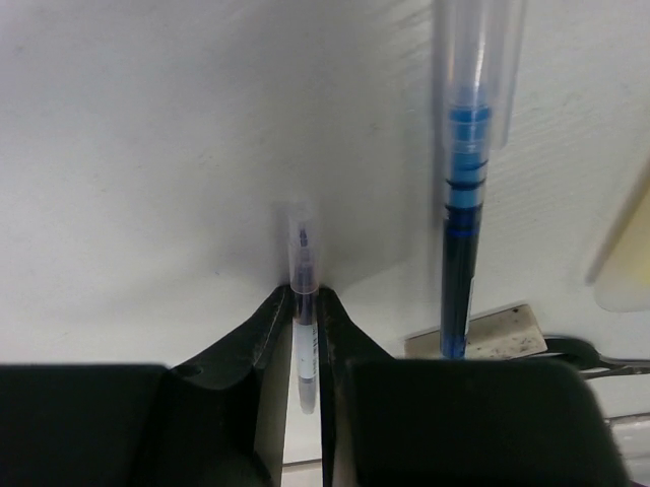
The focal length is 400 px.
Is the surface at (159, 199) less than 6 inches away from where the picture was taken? yes
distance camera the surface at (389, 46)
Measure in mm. Somewhere near 80 millimetres.
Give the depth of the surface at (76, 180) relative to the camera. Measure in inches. The depth is 4.2 inches.
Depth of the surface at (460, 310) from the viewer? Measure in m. I'd say 0.132 metres.
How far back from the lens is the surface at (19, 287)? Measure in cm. Roughly 14.5 centimetres from the viewpoint.
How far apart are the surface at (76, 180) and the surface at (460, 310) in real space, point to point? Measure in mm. Roughly 122 millimetres in a straight line.
